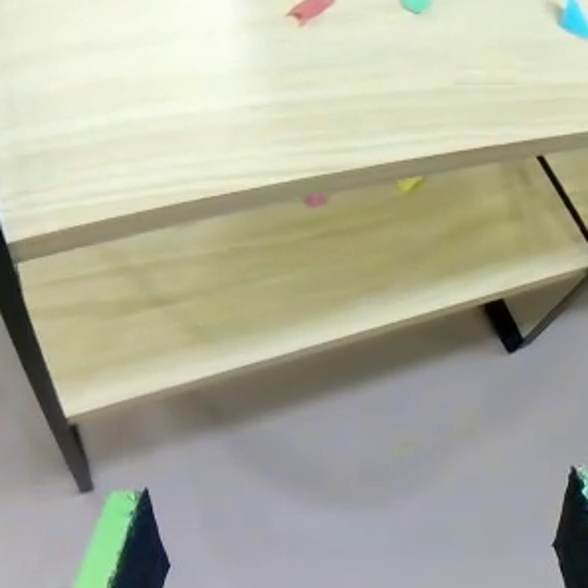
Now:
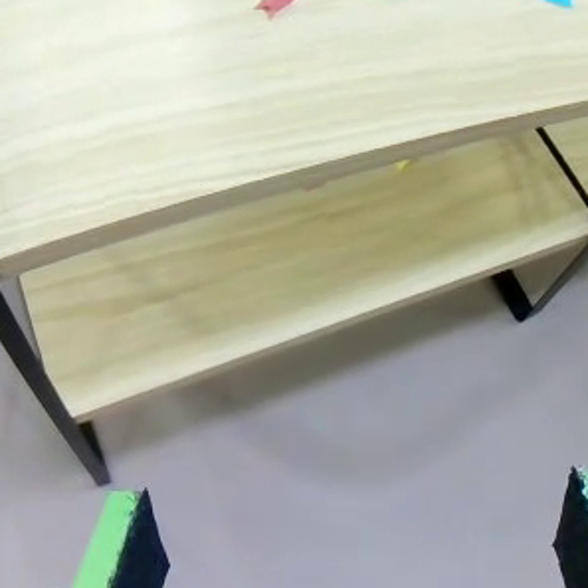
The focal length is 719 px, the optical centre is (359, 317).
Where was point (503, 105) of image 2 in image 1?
[521, 129]
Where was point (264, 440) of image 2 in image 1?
[251, 456]
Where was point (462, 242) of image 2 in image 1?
[464, 267]
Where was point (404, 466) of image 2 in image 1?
[391, 489]
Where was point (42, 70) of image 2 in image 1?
[71, 57]
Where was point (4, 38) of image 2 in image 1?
[34, 23]
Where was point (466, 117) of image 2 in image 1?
[489, 137]
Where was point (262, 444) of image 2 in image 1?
[249, 460]
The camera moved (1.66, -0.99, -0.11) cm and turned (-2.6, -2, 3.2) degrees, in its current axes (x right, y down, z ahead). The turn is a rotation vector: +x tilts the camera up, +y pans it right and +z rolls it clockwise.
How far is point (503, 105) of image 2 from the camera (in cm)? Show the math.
Same point in image 1: (521, 129)
Lens distortion: too large to triangulate
Estimated depth ≈ 30.9 cm
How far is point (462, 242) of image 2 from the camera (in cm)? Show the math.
Same point in image 1: (464, 267)
Lens distortion: small
With the camera's turn undone = (464, 267) rotated by (2.6, 2, -3.2) degrees = (486, 227)
Parallax in x = 486 − 462 = 24 px
Pixels from centre = 486 − 359 = 127 px
Depth = (focal length × move right − pixels from centre × move ahead) ÷ parallax = (719 × 1.66 − 127 × (-0.11)) ÷ 24 = (1193.54 − (-13.97)) ÷ 24 = 1207.51 ÷ 24 = 50.3 cm
